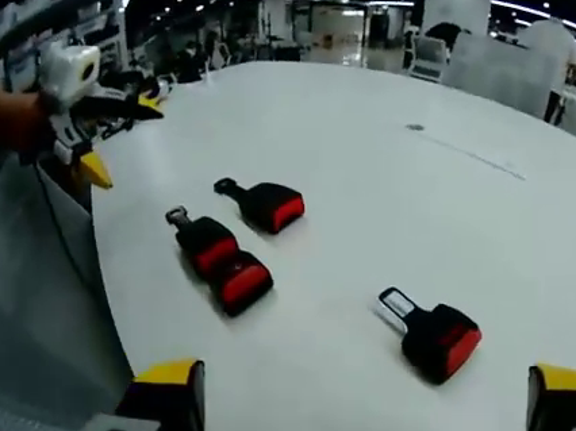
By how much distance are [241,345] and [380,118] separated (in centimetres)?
56.1

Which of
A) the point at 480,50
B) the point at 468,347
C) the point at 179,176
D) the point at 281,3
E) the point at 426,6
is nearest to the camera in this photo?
the point at 468,347

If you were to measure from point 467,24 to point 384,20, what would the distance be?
1.501 metres

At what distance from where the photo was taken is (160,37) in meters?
4.049

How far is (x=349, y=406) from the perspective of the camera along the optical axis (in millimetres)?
163

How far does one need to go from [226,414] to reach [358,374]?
104 mm

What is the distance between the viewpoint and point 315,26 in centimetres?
482.7

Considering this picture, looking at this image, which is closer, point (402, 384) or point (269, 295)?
point (402, 384)

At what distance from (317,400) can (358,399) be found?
0.098 ft

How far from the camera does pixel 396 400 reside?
15.8cm

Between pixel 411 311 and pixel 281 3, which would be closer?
pixel 411 311

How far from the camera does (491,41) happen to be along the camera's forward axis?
0.771 meters

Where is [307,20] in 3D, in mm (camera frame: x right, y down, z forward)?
(150, -3931, 4816)

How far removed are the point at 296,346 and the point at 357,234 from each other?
0.143 meters

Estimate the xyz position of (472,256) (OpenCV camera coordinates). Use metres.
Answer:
(0.190, 0.040, 0.251)

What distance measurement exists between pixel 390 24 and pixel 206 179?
5381mm

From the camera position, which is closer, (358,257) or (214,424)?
(214,424)

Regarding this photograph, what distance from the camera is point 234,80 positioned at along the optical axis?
3.937 ft

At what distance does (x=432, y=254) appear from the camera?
0.860 feet

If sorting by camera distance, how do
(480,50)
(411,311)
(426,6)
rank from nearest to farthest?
1. (411,311)
2. (480,50)
3. (426,6)

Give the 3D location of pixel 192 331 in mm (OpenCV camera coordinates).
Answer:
(-89, 99, 230)

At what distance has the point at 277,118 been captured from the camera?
2.116ft

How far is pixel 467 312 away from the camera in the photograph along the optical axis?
202 mm
